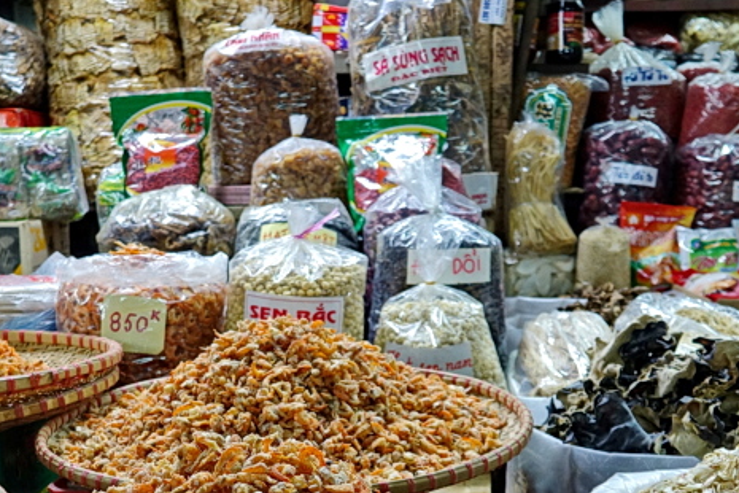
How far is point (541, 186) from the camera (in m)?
1.835
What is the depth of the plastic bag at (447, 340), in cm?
165.0
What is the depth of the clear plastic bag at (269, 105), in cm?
174.0
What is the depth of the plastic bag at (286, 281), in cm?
148.0
